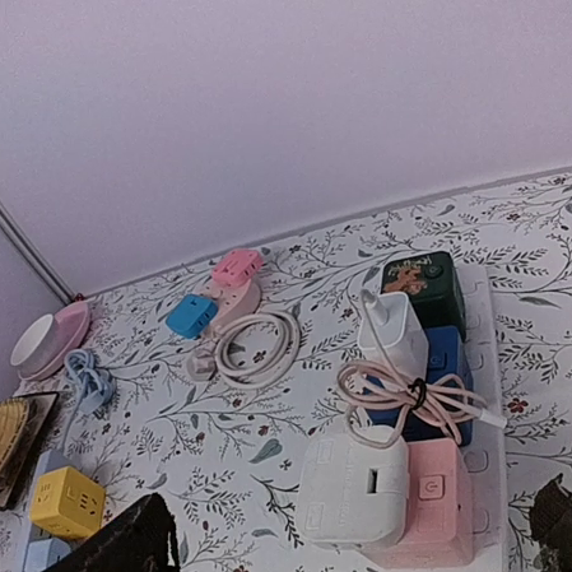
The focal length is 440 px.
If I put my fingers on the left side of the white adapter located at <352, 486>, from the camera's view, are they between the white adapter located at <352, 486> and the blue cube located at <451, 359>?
no
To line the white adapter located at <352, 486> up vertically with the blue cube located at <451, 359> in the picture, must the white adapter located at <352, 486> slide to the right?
yes
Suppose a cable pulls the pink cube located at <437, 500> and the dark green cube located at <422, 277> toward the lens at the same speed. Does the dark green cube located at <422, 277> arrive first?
no
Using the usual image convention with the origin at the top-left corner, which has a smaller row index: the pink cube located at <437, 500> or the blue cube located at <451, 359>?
the blue cube
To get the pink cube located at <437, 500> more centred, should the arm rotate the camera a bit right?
yes
